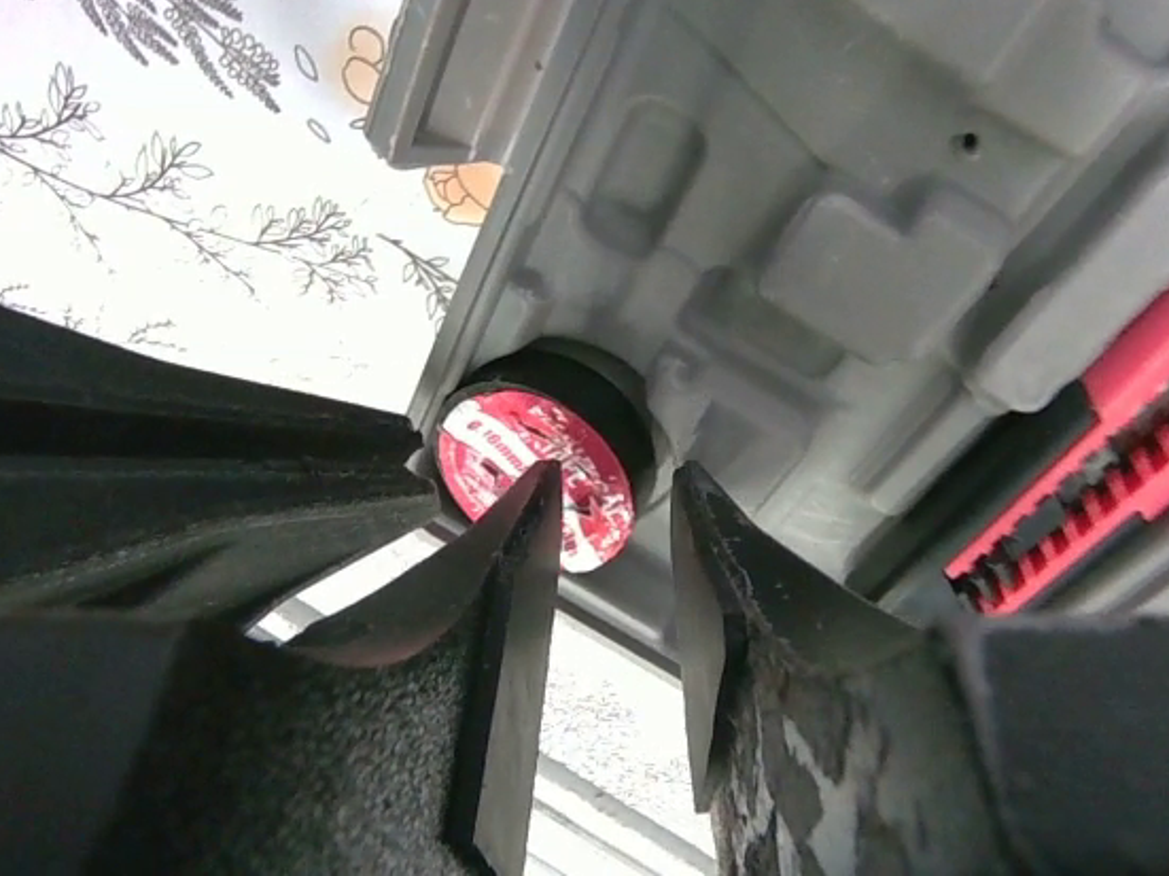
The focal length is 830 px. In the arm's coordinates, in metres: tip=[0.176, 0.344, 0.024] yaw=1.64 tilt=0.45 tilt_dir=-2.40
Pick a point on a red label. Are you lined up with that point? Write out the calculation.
Red label: at (495, 435)
Going straight down, the gripper lands at: (614, 480)
Gap right in the picture ≈ -0.019 m
Gap up in the picture ≈ 0.009 m
Picture right, in the arm's axes = (cos(yaw), sin(yaw)) = (cos(1.64), sin(1.64)) = (-0.069, 0.998)
Picture up, in the arm's axes = (-sin(yaw), cos(yaw)) = (-0.998, -0.069)
Move = gap right * picture right + gap up * picture up = -0.019 * (-0.069, 0.998) + 0.009 * (-0.998, -0.069) = (-0.008, -0.020) m
Target = tip + move = (0.176, 0.344) + (-0.008, -0.020) = (0.168, 0.324) m
Length of the move = sqrt((-0.008)^2 + (-0.020)^2) = 0.022 m
Lined up (within 0.02 m)? 0.022 >= 0.02, so no
